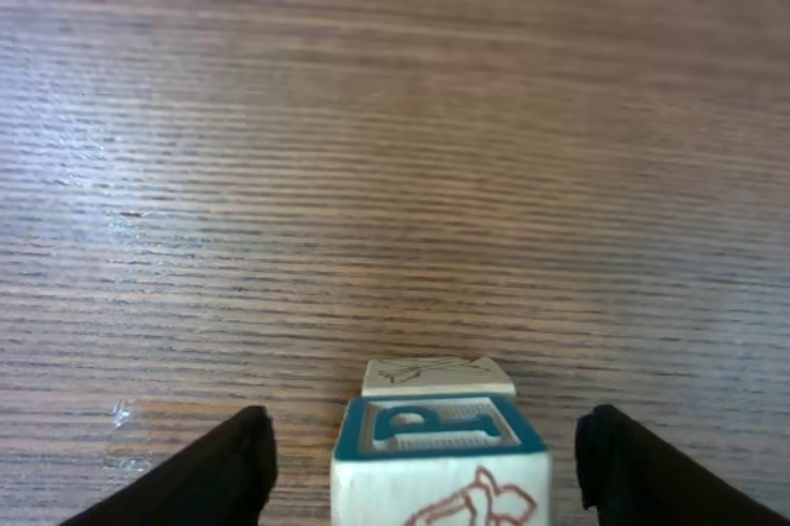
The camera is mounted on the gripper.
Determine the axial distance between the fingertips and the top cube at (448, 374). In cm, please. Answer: 1.1 cm or so.
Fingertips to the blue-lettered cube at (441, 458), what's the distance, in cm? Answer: About 3.4 cm straight-line.
